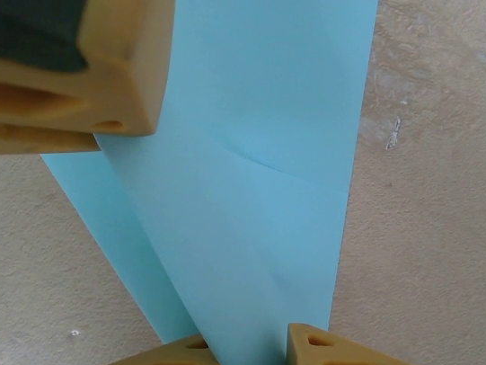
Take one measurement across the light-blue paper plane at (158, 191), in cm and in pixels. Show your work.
Physical size ≈ 8.7 cm
Edges: (55, 176), (343, 219)
Size in pixels = sqrt((343 - 55)^2 + (219 - 176)^2) = 291 px
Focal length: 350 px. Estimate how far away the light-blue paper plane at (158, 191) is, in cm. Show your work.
Depth = focal length * physical size / size in pixels = 350 * 8.7 / 291 = 10.5 cm
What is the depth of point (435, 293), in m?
0.114
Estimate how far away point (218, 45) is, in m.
0.109
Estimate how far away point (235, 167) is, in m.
0.104
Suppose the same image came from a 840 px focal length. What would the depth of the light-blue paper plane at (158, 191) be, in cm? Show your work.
Depth = focal length * physical size / size in pixels = 840 * 8.7 / 291 = 25.1 cm
